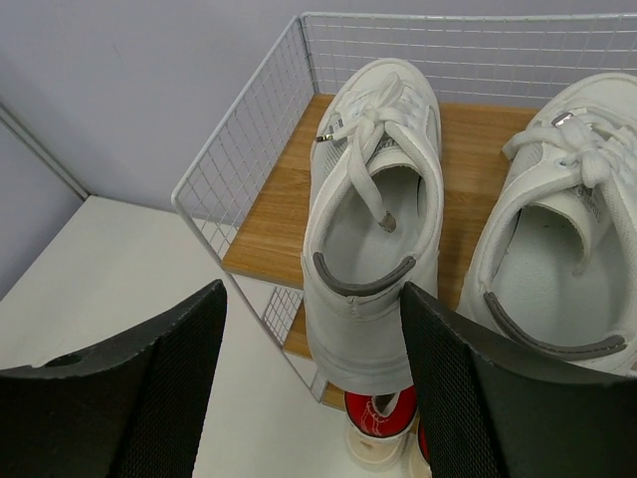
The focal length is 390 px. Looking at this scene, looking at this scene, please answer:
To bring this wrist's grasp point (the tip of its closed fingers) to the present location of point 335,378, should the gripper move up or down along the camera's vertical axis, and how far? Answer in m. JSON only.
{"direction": "down", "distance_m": 0.051}

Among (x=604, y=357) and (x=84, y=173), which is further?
(x=84, y=173)

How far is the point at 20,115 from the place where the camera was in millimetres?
795

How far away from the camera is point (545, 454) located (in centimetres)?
5.7

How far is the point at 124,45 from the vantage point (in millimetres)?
545

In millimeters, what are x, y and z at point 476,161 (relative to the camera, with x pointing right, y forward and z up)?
(111, 276, 55)

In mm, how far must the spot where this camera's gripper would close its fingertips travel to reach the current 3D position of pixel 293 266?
105

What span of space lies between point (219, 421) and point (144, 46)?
1.858 feet

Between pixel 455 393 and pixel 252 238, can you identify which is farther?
pixel 252 238

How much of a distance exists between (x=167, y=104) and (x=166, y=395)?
61.7cm

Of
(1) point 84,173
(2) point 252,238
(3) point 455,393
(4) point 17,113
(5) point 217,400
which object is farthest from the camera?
(1) point 84,173

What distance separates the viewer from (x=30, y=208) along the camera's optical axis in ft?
2.89

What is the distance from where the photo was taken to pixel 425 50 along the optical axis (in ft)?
1.05

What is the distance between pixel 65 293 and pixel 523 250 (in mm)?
893

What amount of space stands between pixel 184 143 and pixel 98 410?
68.2 cm

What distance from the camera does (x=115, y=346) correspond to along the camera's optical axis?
8.2 cm

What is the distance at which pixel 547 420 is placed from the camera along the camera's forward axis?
54 mm

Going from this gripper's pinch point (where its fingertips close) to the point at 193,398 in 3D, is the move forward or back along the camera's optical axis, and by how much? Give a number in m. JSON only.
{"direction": "back", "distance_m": 0.044}

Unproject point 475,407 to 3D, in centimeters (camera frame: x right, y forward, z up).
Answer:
(3.0, 7.6, -3.3)

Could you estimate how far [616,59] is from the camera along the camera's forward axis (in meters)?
0.28

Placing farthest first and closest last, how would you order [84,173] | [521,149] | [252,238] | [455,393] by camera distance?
[84,173] → [252,238] → [521,149] → [455,393]

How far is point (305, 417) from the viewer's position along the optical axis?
1.947 feet

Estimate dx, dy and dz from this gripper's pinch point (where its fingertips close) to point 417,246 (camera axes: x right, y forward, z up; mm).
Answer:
(44, 14, 15)

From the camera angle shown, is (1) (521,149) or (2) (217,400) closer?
(1) (521,149)

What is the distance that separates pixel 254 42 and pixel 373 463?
55.0 centimetres

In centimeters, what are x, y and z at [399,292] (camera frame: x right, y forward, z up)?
(3.1, 15.1, -2.1)

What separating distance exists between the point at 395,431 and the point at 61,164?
958mm
